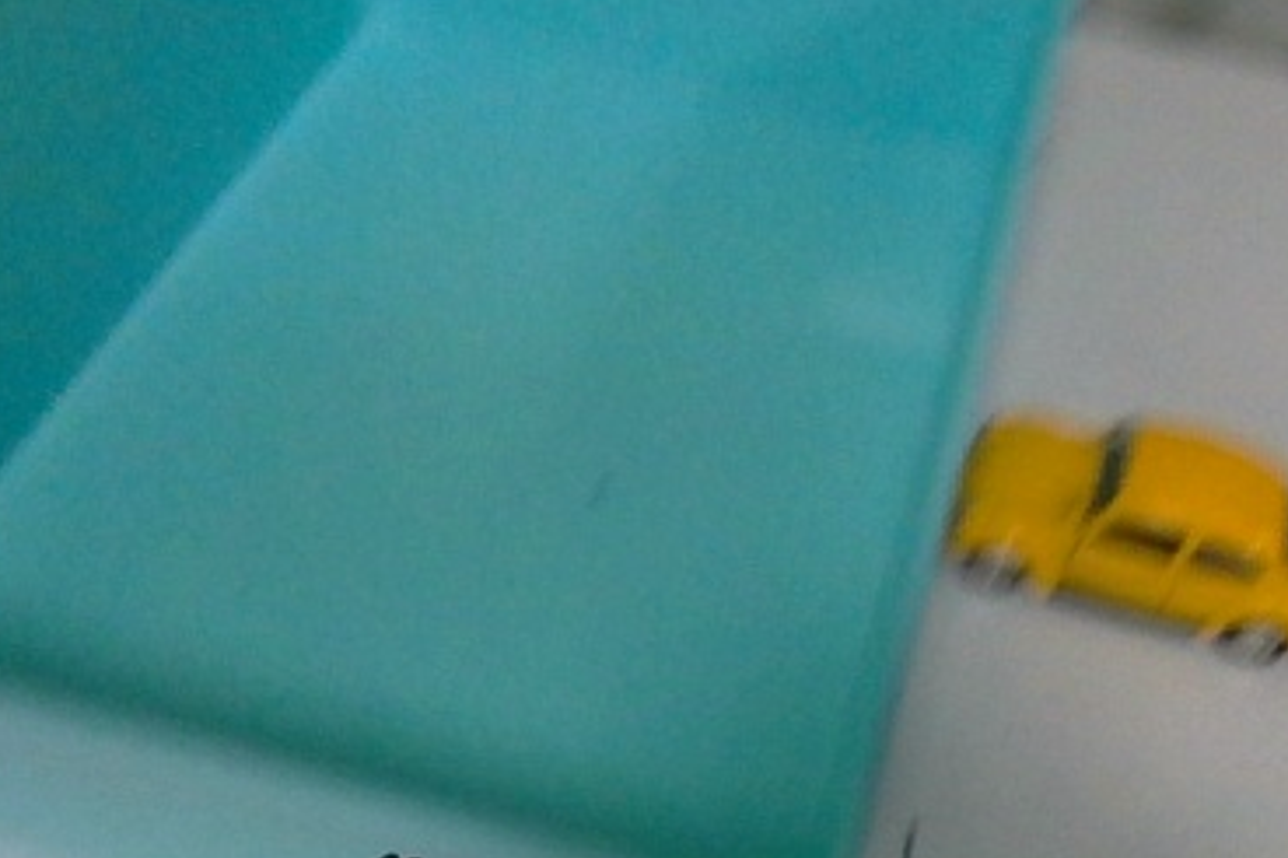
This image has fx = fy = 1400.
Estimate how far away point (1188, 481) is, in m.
0.343
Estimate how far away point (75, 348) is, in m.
0.363
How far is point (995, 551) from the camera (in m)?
0.368
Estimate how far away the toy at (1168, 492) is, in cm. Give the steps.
True size ≈ 4.8 cm
Edges: (1134, 610), (1188, 429)
Size in the image = √((1188 − 1134)² + (610 − 429)²) = 189 px
Distance = focal length × true size / size in the image = 1400 × 4.8 / 189 = 35.6 cm
